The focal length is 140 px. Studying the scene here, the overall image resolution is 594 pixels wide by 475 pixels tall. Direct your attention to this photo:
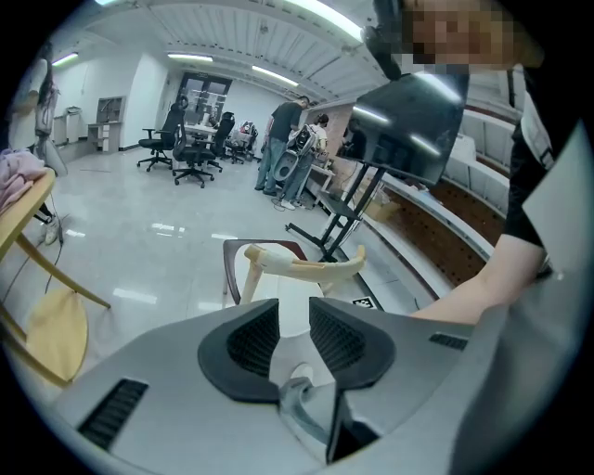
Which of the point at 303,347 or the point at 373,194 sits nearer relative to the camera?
the point at 303,347

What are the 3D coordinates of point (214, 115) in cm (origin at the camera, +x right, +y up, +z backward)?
(-180.9, 268.2, -231.9)

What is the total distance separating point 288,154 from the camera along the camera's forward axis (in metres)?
1.79

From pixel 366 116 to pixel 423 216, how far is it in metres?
1.18

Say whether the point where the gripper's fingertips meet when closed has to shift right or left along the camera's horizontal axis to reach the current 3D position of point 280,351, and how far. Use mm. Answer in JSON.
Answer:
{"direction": "left", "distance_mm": 86}

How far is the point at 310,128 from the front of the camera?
1.54 m

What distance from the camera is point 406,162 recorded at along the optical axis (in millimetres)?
537

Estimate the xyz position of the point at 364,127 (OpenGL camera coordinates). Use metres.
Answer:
(0.557, 0.866, -0.903)

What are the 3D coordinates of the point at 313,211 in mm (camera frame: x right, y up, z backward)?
(325, 426, -2514)

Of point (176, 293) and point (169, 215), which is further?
point (169, 215)

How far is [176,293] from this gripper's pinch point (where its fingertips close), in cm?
90.0

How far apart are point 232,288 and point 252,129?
417.3 cm

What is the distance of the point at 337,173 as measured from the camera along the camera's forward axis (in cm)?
263.9

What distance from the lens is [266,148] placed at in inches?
79.73

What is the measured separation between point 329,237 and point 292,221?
0.55 m

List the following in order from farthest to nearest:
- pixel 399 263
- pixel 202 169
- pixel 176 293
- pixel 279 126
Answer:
pixel 202 169, pixel 279 126, pixel 399 263, pixel 176 293

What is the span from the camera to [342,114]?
8.745 ft

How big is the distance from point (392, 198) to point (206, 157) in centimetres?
248.8

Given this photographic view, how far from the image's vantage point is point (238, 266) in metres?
0.48

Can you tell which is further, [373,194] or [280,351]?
[373,194]

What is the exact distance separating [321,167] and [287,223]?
1.54m

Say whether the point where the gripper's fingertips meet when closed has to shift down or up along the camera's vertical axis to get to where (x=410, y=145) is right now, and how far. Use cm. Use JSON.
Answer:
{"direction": "up", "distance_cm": 49.5}

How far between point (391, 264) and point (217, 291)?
1763 millimetres

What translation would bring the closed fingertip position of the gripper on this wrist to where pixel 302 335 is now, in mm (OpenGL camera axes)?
(33, -560, -630)

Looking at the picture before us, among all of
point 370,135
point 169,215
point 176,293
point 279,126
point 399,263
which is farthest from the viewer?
point 279,126

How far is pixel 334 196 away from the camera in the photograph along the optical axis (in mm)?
1128

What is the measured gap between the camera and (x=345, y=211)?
0.98 metres
